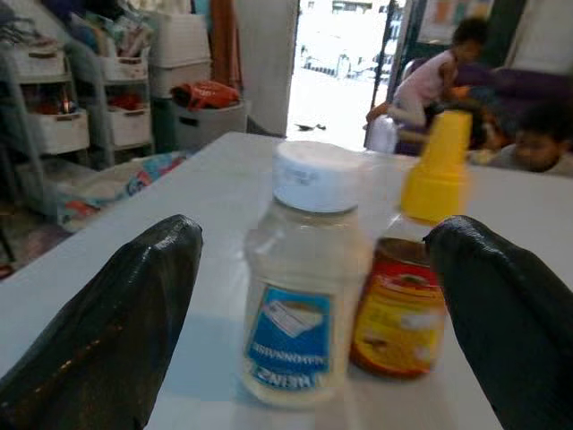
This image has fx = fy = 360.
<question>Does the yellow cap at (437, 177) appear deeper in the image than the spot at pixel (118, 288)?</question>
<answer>Yes.</answer>
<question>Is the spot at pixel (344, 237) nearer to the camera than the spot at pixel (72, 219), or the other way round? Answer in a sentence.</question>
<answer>Comparing how far the spot at pixel (72, 219) and the spot at pixel (344, 237) are from the camera, the nearer is the spot at pixel (344, 237).</answer>
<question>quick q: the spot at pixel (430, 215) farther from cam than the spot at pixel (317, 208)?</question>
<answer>Yes.</answer>
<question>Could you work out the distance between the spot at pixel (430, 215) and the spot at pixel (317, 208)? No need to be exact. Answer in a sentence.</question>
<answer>Between the spot at pixel (430, 215) and the spot at pixel (317, 208), the distance is 7 centimetres.</answer>
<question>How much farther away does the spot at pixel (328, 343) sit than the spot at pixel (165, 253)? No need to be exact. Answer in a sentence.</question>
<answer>How much farther the spot at pixel (328, 343) is than the spot at pixel (165, 253) from the camera: 11 centimetres.</answer>
